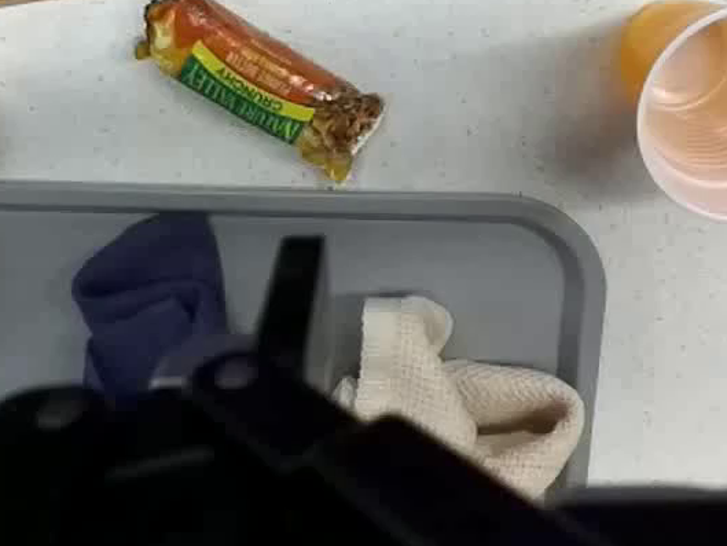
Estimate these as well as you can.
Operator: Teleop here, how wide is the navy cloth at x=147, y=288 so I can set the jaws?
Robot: Best guess: 2.8in.
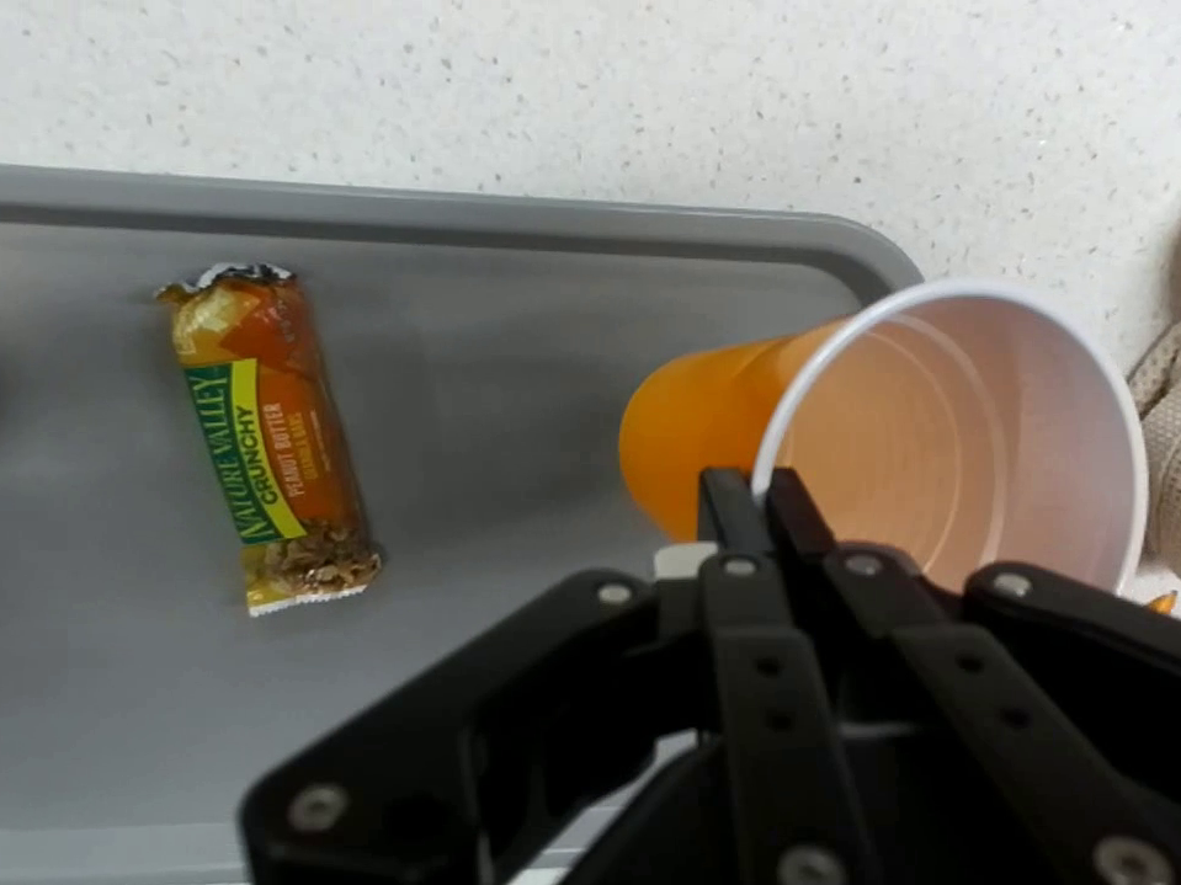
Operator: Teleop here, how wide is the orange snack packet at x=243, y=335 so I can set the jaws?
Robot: Best guess: 1.7in.
